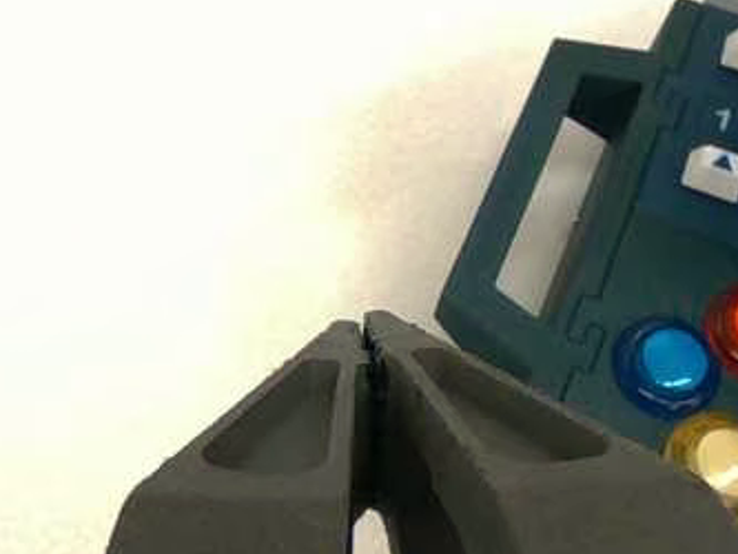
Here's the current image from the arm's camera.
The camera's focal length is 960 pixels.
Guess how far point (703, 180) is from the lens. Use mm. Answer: Approximately 334 mm.
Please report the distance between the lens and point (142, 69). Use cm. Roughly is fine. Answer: Approximately 45 cm.
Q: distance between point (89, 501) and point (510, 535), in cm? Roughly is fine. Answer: Approximately 32 cm.
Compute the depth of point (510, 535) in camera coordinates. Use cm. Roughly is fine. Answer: Approximately 8 cm.
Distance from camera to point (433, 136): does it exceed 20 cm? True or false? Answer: True.
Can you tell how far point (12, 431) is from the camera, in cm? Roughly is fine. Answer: Approximately 38 cm.
